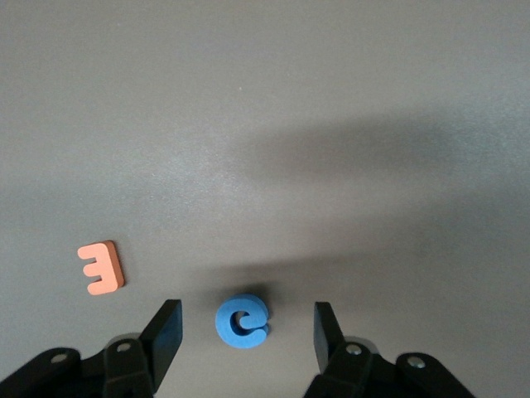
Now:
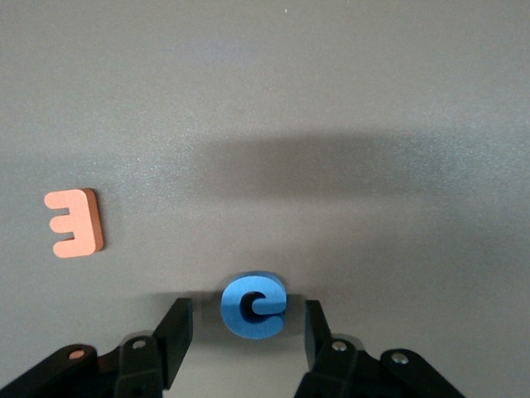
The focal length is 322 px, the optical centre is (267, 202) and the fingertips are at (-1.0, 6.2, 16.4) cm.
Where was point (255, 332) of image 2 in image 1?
[244, 343]
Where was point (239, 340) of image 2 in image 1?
[235, 349]
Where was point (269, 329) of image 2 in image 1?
[255, 340]
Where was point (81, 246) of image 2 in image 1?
[107, 285]
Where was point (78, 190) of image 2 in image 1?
[100, 243]
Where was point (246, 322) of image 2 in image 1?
[236, 335]
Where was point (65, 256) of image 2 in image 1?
[96, 294]
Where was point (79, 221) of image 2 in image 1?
[104, 266]
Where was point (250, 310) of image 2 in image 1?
[238, 325]
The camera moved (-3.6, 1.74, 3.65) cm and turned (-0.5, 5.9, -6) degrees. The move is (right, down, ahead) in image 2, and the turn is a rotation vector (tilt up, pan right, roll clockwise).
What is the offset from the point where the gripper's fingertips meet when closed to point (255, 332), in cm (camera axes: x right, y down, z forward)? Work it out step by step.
In image 1: (244, 343)
Lens distortion: small
With the camera's turn undone = (244, 343) rotated by (0.5, -5.9, 6) degrees = (196, 337)
Shift in x = 196 - 255 = -59 px
Pixels from centre = 196 - 267 = -71 px
Depth = (focal length * move right - pixels from centre * move ahead) / shift = (322 * (-3.6) - (-71) * 3.65) / (-59) = (-1159.2 - (-259.15)) / (-59) = -900.05 / (-59) = 15.3 cm
Right of the camera = (x - centre x) * depth / focal length = (255 - 267) * 15.3 / 322 = -0.6 cm
Down from the camera = (y - centre y) * depth / focal length = (332 - 202) * 15.3 / 322 = 6.2 cm
Offset = (right, down, depth) - fingertips = (-0.6, 6.2, 15.3) - (-1.0, 6.2, 16.4) = (0.4, 0.0, -1.1) cm
Would the fingertips close on that exact spot? yes
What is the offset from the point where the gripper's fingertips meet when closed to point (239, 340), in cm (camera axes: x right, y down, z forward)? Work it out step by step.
In image 1: (235, 349)
Lens distortion: small
With the camera's turn undone = (235, 349) rotated by (0.5, -5.9, 6) degrees = (186, 342)
Shift in x = 186 - 239 = -53 px
Pixels from centre = 186 - 267 = -81 px
Depth = (focal length * move right - pixels from centre * move ahead) / shift = (322 * (-3.6) - (-81) * 3.65) / (-53) = (-1159.2 - (-295.65)) / (-53) = -863.55 / (-53) = 16.3 cm
Right of the camera = (x - centre x) * depth / focal length = (239 - 267) * 16.3 / 322 = -1.4 cm
Down from the camera = (y - centre y) * depth / focal length = (340 - 202) * 16.3 / 322 = 7.0 cm
Offset = (right, down, depth) - fingertips = (-1.4, 7.0, 16.3) - (-1.0, 6.2, 16.4) = (-0.4, 0.8, -0.1) cm
Would the fingertips close on that exact spot? yes
